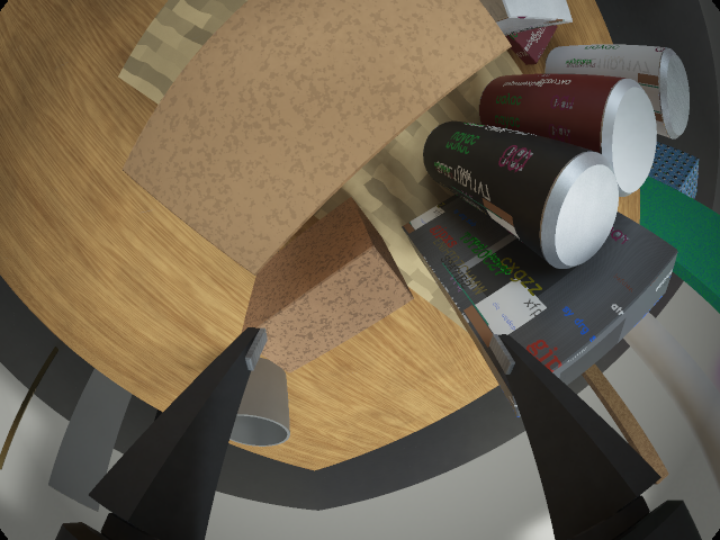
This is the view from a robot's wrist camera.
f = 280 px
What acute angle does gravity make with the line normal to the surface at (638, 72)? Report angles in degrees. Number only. 90
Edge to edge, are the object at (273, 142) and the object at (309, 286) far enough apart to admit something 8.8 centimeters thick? no
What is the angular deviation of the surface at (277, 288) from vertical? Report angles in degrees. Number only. 0
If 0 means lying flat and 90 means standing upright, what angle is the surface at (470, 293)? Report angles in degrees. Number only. 90
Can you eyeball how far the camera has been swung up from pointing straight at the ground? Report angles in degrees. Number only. 33
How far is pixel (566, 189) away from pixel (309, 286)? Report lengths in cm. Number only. 12.5
